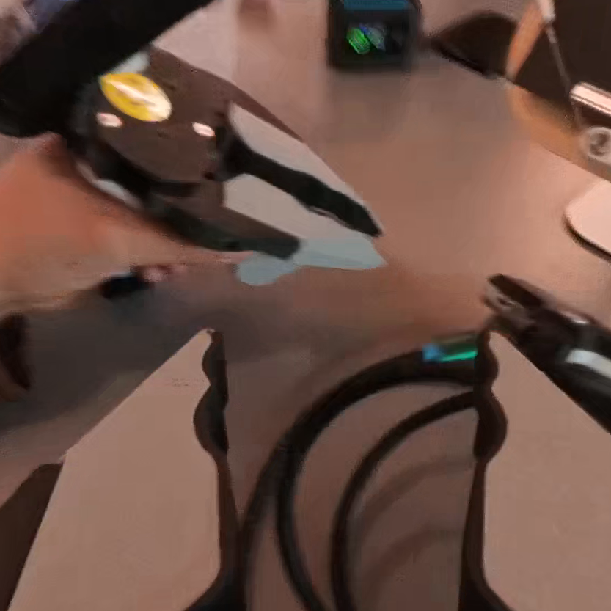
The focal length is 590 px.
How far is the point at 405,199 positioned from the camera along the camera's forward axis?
16.39 inches

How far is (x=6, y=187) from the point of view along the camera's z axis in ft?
0.867

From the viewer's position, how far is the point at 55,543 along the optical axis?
0.077 metres

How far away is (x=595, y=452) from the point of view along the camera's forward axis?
0.290ft

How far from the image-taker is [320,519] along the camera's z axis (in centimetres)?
25.5

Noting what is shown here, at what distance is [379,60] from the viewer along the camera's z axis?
533 millimetres

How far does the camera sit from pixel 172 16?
8.33 inches

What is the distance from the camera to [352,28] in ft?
1.678
